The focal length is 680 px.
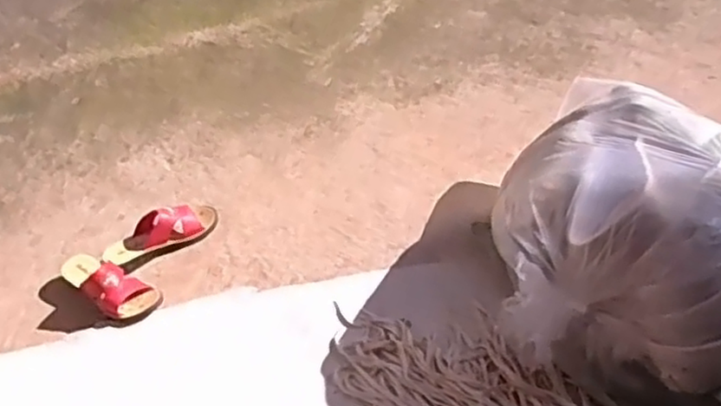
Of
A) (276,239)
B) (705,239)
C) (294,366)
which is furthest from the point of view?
(276,239)

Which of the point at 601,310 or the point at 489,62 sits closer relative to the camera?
the point at 601,310

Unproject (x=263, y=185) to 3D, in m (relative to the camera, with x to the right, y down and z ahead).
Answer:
(-0.213, -0.039, 1.493)

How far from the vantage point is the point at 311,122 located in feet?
5.412

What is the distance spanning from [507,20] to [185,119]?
0.932 meters

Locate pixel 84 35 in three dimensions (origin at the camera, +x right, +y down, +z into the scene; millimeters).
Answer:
(-867, -526, 2115)

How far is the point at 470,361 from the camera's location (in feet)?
3.568

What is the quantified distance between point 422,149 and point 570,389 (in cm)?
67.0

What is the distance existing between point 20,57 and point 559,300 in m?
1.795

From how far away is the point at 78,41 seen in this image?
2093 millimetres

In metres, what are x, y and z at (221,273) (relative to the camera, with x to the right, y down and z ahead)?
(-0.269, 0.136, 1.305)

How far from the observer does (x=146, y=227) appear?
134.9 cm

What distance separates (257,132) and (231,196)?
22.5 cm

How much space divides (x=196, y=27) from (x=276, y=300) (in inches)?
45.31

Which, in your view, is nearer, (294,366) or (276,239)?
(294,366)

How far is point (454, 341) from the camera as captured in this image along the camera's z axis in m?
1.125

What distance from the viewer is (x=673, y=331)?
36.30 inches

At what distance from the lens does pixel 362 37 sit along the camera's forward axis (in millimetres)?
1919

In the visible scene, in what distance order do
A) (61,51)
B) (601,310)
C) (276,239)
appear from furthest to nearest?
(61,51) → (276,239) → (601,310)

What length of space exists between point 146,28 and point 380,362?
1.461 meters

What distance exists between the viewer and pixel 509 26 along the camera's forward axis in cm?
188.5

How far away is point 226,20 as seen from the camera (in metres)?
2.073

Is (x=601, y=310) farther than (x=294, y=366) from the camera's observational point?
No
